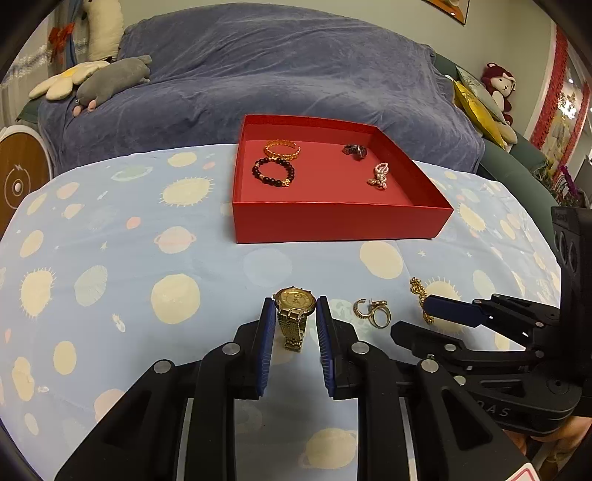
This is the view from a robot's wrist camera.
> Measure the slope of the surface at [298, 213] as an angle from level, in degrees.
89 deg.
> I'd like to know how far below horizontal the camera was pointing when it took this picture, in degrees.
48 deg.
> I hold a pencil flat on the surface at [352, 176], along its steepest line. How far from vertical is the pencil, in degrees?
89 deg.
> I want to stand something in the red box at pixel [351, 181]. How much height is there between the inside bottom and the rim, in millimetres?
47mm.
